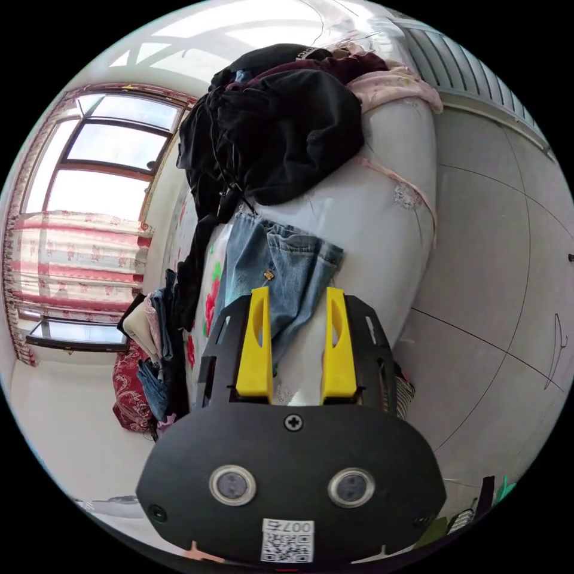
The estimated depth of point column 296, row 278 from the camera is 8.7 in.
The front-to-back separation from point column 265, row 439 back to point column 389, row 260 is 5.0 in.
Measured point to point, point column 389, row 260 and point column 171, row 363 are 42.7 in apart.
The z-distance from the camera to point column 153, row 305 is 26.8 in.
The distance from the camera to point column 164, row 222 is 58.8 in.
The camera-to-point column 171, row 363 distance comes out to 30.4 in.
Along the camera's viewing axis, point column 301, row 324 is 8.8 in out.
